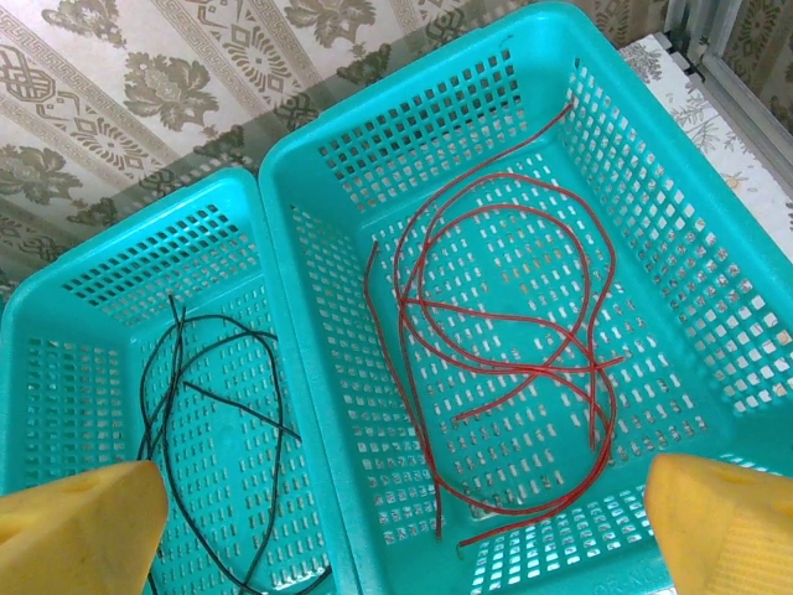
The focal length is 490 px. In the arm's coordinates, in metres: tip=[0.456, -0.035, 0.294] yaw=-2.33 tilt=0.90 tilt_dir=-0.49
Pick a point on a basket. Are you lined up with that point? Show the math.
Basket: pixel (698, 316)
Spot straight below the gripper: (534, 500)
Offset right in the image ~ 0.118 m
Offset up in the image ~ 0.102 m
Image right, in the arm's axes = (cos(yaw), sin(yaw)) = (cos(-2.33), sin(-2.33)) = (-0.688, -0.725)
Image up, in the arm's axes = (-sin(yaw), cos(yaw)) = (0.725, -0.688)
Move = offset right * image right + offset up * image up = 0.118 * (-0.688, -0.725) + 0.102 * (0.725, -0.688) = (-0.007, -0.156) m
Goal = tip + move = (0.456, -0.035) + (-0.007, -0.156) = (0.449, -0.191) m
Length of the move = sqrt((-0.007)**2 + (-0.156)**2) = 0.156 m
Lined up (within 0.02 m)? 0.156 >= 0.02, so no
